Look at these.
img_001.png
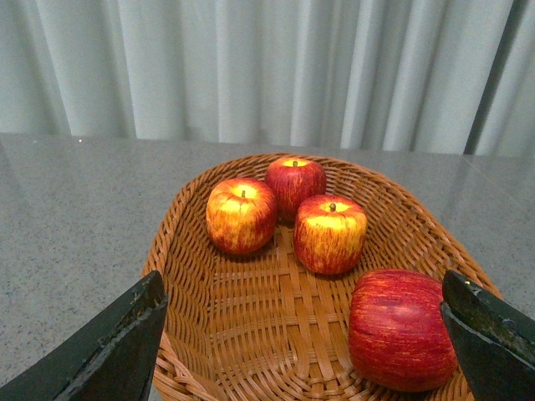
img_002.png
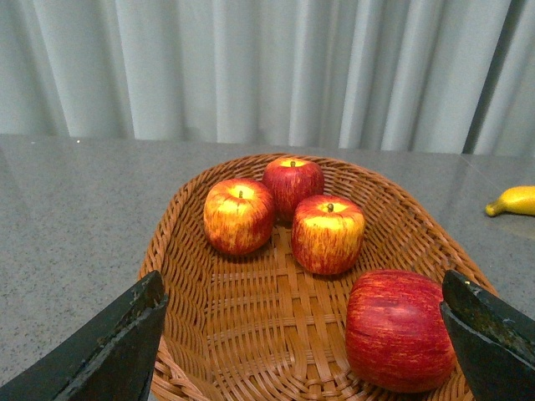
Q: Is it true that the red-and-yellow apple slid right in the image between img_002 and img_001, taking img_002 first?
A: No
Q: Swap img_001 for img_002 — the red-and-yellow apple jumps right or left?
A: Right
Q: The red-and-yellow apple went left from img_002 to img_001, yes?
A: Yes
